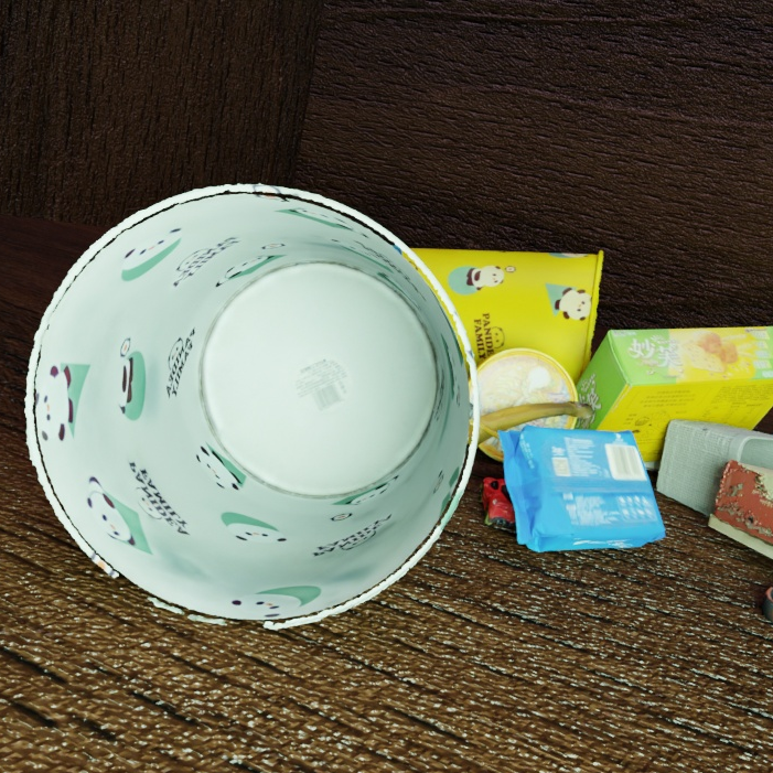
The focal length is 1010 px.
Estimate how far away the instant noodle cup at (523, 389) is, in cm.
106.8
